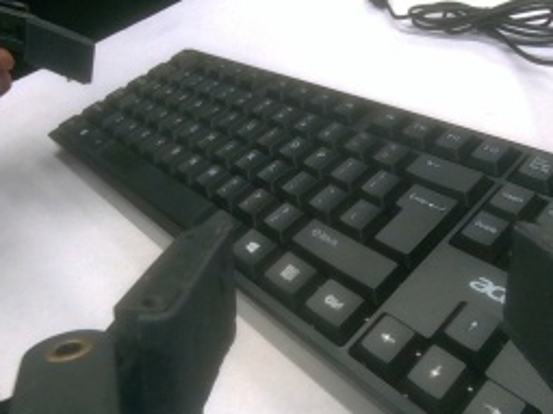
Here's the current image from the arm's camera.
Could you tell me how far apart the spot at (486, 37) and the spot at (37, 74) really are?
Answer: Around 0.424 metres, point to point.
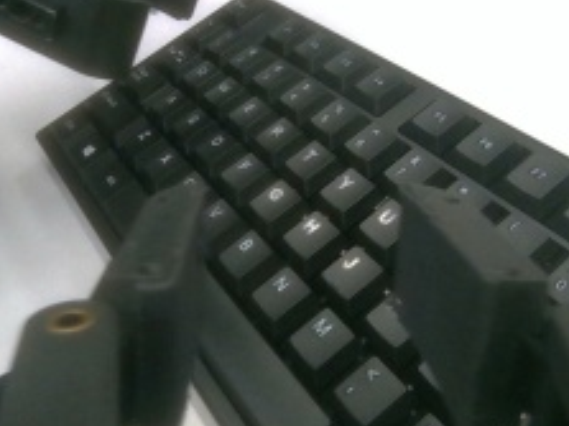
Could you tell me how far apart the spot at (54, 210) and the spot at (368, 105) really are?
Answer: Around 0.139 metres, point to point.
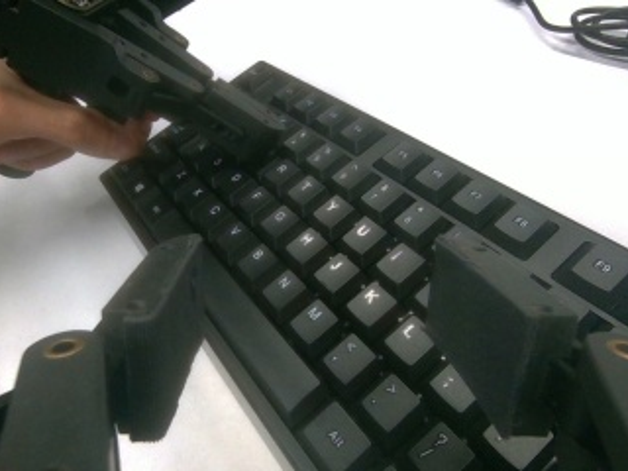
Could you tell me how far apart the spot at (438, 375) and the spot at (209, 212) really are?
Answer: Around 0.123 metres, point to point.
